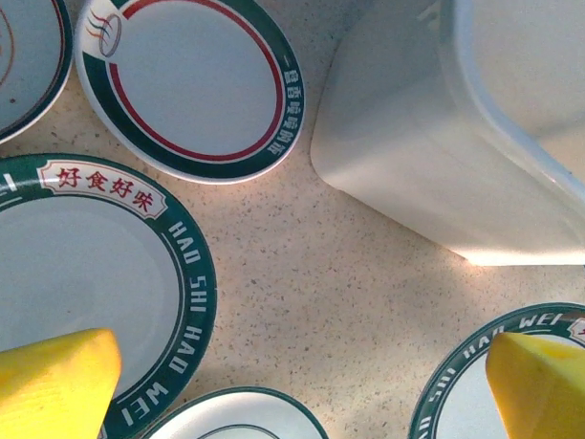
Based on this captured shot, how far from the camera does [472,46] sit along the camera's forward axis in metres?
0.195

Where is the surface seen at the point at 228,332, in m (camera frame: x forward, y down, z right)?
(0.282, 0.085, -0.048)

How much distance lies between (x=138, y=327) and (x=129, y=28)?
21.8 cm

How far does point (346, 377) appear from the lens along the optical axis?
328 mm

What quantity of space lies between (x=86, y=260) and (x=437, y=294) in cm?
34.0

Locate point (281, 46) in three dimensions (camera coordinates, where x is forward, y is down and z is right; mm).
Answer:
(334, -157, -10)

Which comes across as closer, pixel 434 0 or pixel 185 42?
pixel 434 0

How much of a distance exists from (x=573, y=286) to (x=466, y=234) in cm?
35.3

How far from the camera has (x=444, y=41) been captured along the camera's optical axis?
213 mm

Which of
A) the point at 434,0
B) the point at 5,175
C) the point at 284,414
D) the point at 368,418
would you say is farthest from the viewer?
the point at 368,418

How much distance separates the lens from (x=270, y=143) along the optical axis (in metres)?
0.315

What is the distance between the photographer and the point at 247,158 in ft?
0.992

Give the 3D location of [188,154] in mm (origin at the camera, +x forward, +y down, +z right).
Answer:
(281, -49, -78)

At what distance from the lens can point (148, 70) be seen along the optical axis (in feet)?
0.920

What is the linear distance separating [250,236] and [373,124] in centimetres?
13.0

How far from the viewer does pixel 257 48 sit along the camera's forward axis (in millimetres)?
330

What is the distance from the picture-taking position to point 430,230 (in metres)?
0.373

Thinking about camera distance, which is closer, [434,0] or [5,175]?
[5,175]

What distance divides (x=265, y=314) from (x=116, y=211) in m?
0.135

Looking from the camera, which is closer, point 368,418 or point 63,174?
point 63,174

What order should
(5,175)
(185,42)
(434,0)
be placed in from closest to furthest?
(5,175)
(434,0)
(185,42)

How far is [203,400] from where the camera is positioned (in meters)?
0.246

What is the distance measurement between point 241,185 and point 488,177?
18.3 cm
